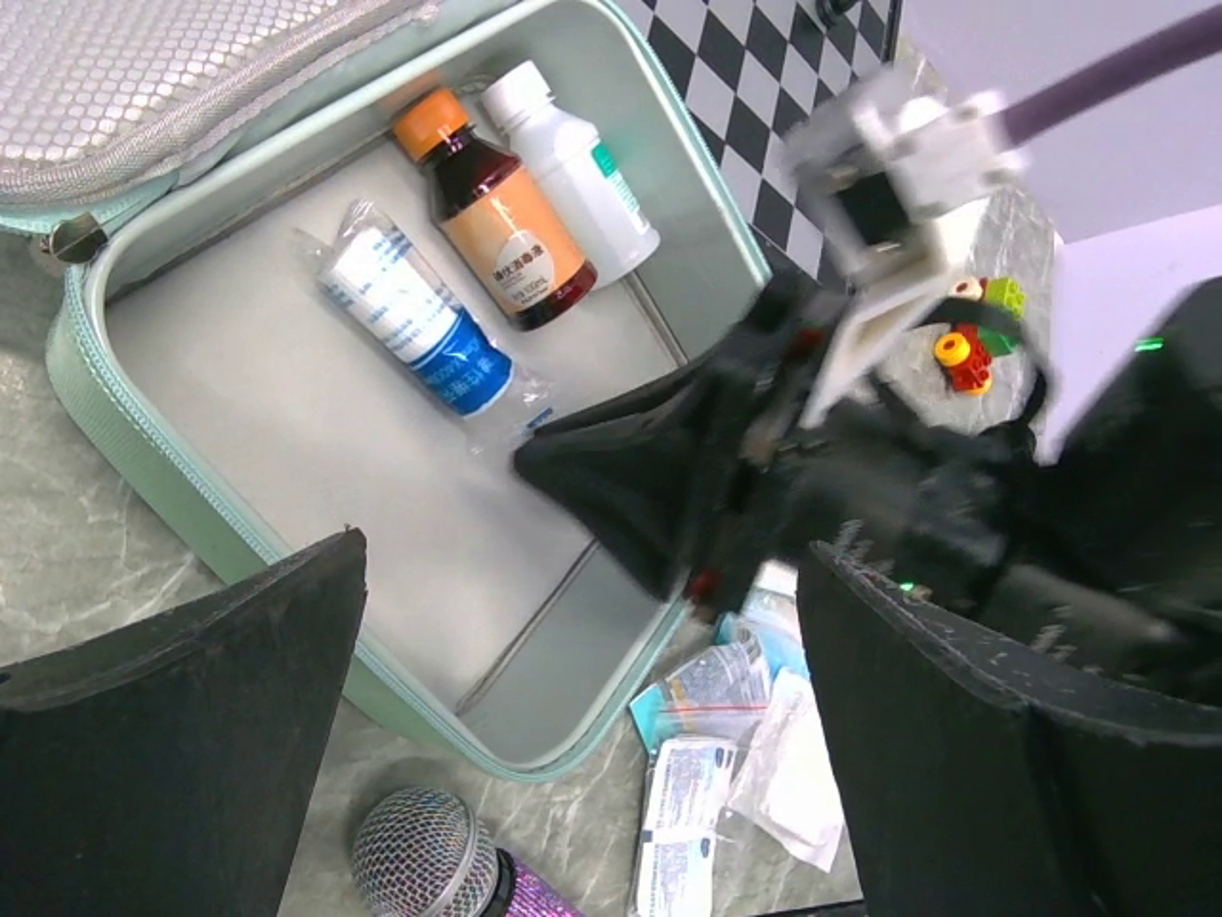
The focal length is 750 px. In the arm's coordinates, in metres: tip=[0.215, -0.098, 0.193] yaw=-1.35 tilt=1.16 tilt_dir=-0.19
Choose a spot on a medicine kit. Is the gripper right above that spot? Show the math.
Medicine kit: at (180, 138)
Where the gripper would land: (275, 545)
Offset right in the picture ≈ -0.059 m
Offset up in the picture ≈ 0.102 m
Picture right, in the arm's axes = (cos(yaw), sin(yaw)) = (cos(-1.35), sin(-1.35)) = (0.219, -0.976)
Picture up, in the arm's axes = (-sin(yaw), cos(yaw)) = (0.976, 0.219)
Move = offset right × picture right + offset up × picture up = -0.059 × (0.219, -0.976) + 0.102 × (0.976, 0.219) = (0.087, 0.080) m
New position = tip + move = (0.215, -0.098) + (0.087, 0.080) = (0.302, -0.018) m
Distance to move = √(0.087² + 0.080²) = 0.118 m
Lined up (within 0.02 m)? 0.118 ≥ 0.02, so no
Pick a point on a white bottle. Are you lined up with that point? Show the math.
White bottle: at (558, 144)
Where the gripper would land: (275, 545)
Offset right in the picture ≈ 0.093 m
Offset up in the picture ≈ 0.177 m
Picture right, in the arm's axes = (cos(yaw), sin(yaw)) = (cos(-1.35), sin(-1.35)) = (0.219, -0.976)
Picture up, in the arm's axes = (-sin(yaw), cos(yaw)) = (0.976, 0.219)
Move = offset right × picture right + offset up × picture up = 0.093 × (0.219, -0.976) + 0.177 × (0.976, 0.219) = (0.193, -0.052) m
New position = tip + move = (0.215, -0.098) + (0.193, -0.052) = (0.408, -0.150) m
Distance to move = √(0.193² + (-0.052)²) = 0.200 m
Lined up (within 0.02 m)? 0.200 ≥ 0.02, so no
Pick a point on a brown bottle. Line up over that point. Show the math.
Brown bottle: at (489, 209)
Where the gripper would land: (275, 545)
Offset right in the picture ≈ 0.061 m
Offset up in the picture ≈ 0.137 m
Picture right, in the arm's axes = (cos(yaw), sin(yaw)) = (cos(-1.35), sin(-1.35)) = (0.219, -0.976)
Picture up, in the arm's axes = (-sin(yaw), cos(yaw)) = (0.976, 0.219)
Move = offset right × picture right + offset up × picture up = 0.061 × (0.219, -0.976) + 0.137 × (0.976, 0.219) = (0.147, -0.030) m
New position = tip + move = (0.215, -0.098) + (0.147, -0.030) = (0.362, -0.128) m
Distance to move = √(0.147² + (-0.030)²) = 0.150 m
Lined up to begin with (within 0.02 m)? 0.150 ≥ 0.02, so no
